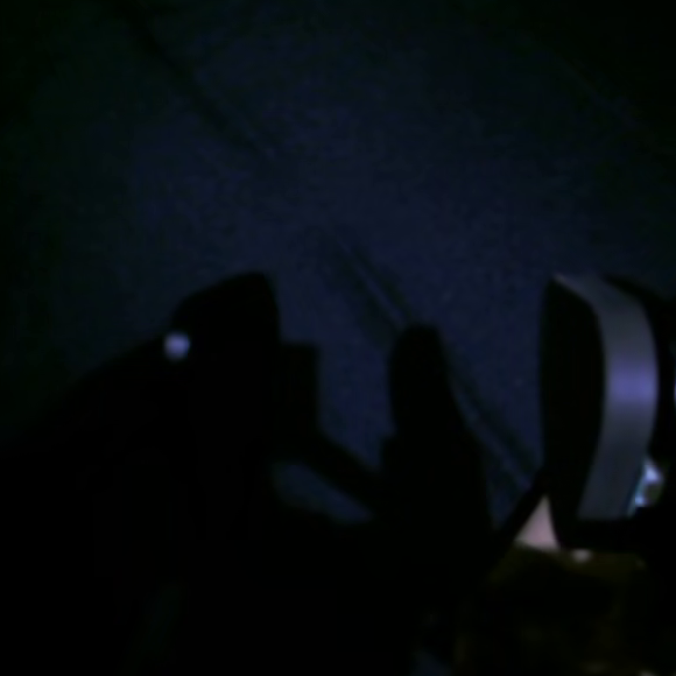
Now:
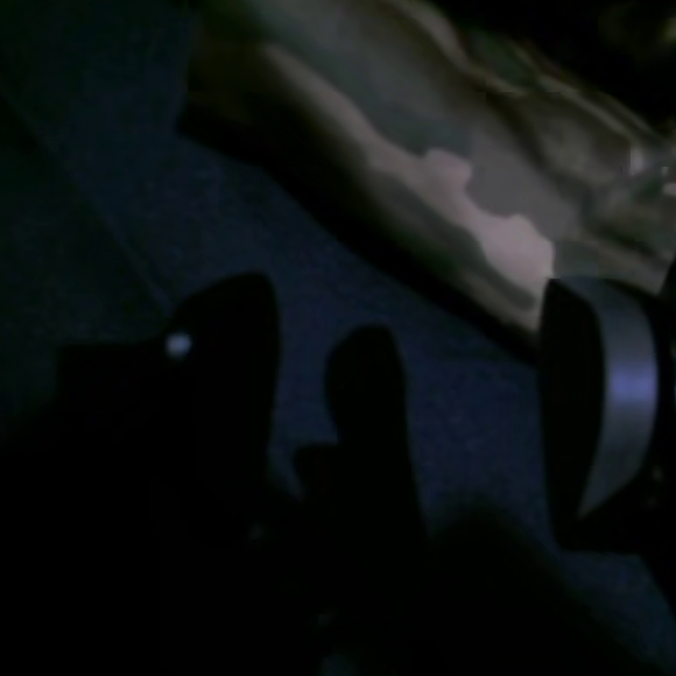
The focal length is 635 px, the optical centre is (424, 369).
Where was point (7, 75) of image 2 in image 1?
[246, 99]
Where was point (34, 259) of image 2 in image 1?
[277, 256]
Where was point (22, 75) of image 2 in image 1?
[259, 98]
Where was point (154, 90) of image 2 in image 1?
[368, 100]
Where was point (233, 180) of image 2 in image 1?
[441, 175]
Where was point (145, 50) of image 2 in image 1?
[358, 65]
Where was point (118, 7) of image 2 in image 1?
[334, 29]
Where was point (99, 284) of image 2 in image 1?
[331, 276]
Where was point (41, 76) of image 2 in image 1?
[274, 97]
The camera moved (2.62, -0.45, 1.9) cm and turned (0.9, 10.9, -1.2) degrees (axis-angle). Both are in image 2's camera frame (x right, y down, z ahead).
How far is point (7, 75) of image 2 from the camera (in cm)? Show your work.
Same point in image 1: (246, 99)
Lens distortion: small
With the camera's turn undone = (246, 99) rotated by (-0.9, -10.9, 1.2) degrees = (115, 86)
Disparity in x = 115 - 7 = 108 px
Pixels from centre = 115 - 424 = -309 px
Depth = (focal length × move right - pixels from centre × move ahead) / disparity = (635 × 2.62 - (-309) × 1.9) / 108 = (1663.7 - (-587.1)) / 108 = 2250.8 / 108 = 20.8 cm
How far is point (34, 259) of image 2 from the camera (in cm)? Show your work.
Same point in image 1: (277, 256)
Lens distortion: small
With the camera's turn undone = (277, 256) rotated by (-0.9, -10.9, 1.2) degrees = (145, 255)
Disparity in x = 145 - 34 = 111 px
Pixels from centre = 145 - 424 = -279 px
Depth = (focal length × move right - pixels from centre × move ahead) / disparity = (635 × 2.62 - (-279) × 1.9) / 111 = (1663.7 - (-530.1)) / 111 = 2193.8 / 111 = 19.8 cm
